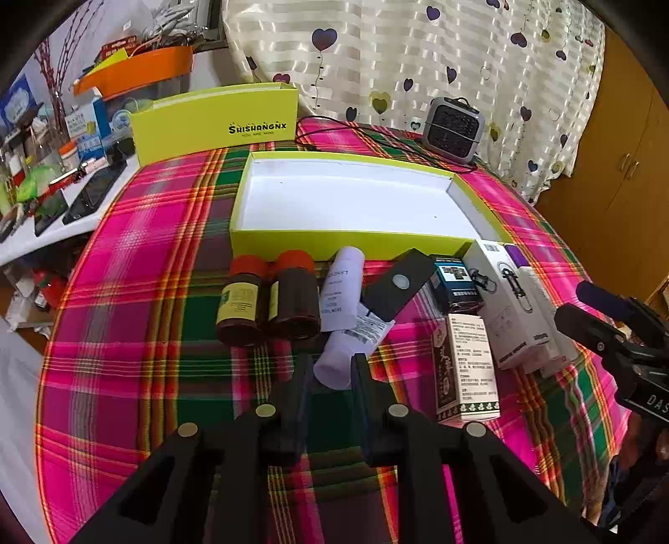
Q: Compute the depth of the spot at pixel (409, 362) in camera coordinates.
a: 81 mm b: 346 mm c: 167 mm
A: c
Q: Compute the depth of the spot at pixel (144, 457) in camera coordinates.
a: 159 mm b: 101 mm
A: b
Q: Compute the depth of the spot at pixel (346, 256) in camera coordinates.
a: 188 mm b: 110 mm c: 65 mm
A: a
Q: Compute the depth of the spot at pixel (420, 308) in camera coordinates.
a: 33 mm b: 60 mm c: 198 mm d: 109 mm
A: c
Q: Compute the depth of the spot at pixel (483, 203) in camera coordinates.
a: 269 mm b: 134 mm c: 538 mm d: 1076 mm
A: a
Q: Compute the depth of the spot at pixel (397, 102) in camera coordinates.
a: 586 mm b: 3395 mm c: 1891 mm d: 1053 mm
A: a
